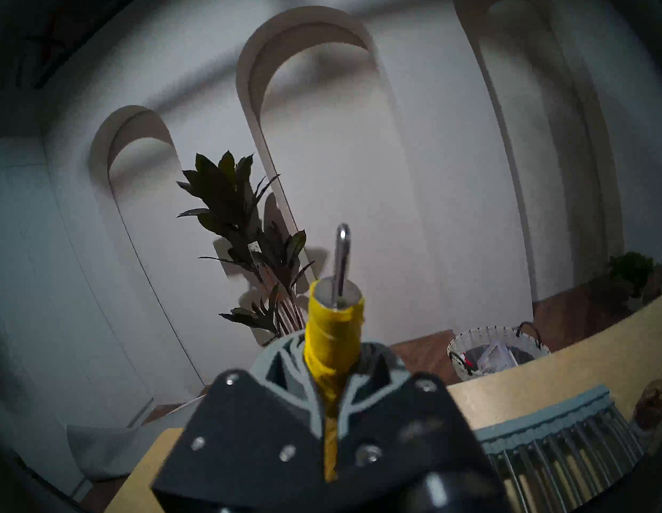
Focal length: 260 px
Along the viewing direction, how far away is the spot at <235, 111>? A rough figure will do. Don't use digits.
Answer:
one hundred thirty-six centimetres
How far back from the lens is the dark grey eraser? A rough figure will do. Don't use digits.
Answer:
no dark grey eraser in view
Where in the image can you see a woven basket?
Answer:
<496, 354>
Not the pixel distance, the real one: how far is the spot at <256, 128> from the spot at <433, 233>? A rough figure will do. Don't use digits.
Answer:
one hundred twenty-one centimetres
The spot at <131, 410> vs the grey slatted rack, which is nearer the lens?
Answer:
the grey slatted rack
